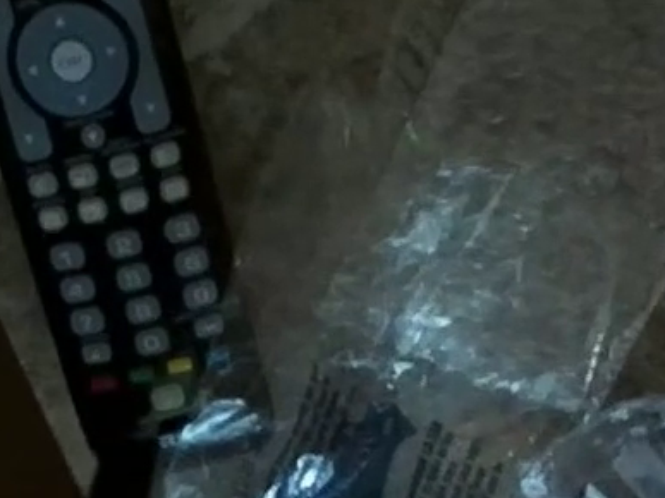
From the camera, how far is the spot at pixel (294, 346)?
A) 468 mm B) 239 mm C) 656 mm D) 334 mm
D
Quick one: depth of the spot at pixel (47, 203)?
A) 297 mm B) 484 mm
A
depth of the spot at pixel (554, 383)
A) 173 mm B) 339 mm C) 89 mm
B
